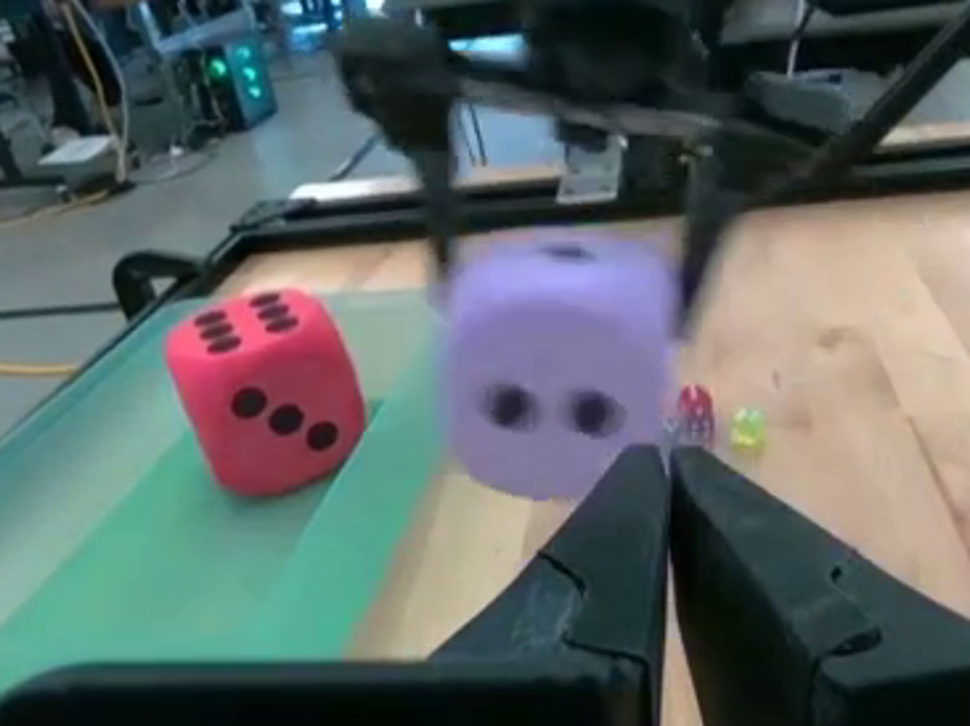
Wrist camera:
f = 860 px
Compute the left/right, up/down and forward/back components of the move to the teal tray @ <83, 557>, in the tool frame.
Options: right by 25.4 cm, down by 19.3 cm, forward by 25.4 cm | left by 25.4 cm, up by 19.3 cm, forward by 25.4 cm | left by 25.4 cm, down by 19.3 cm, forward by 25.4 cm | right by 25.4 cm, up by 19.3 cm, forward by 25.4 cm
left by 25.4 cm, down by 19.3 cm, forward by 25.4 cm
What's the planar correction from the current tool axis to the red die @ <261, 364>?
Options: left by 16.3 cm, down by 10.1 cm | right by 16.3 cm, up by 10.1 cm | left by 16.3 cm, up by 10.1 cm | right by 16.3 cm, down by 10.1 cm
left by 16.3 cm, down by 10.1 cm
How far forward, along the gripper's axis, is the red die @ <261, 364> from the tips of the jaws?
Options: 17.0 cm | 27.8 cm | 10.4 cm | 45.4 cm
27.8 cm
